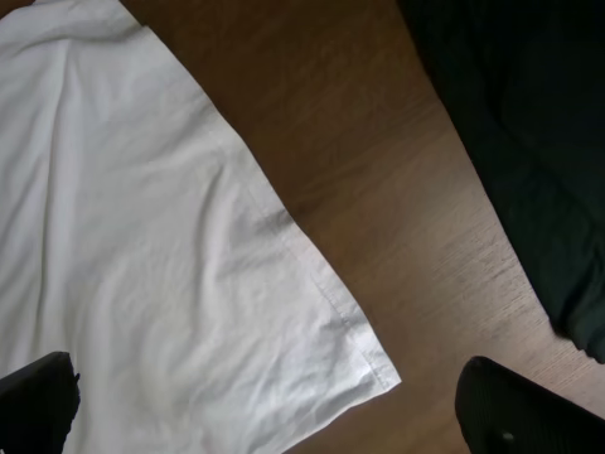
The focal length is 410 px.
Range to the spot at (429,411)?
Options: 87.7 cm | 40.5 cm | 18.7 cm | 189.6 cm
40.5 cm
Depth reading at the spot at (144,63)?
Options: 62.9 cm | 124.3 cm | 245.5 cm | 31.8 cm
31.8 cm
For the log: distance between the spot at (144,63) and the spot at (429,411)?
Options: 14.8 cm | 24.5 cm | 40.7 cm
40.7 cm
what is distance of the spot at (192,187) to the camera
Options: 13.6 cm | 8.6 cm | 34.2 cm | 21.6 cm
34.2 cm
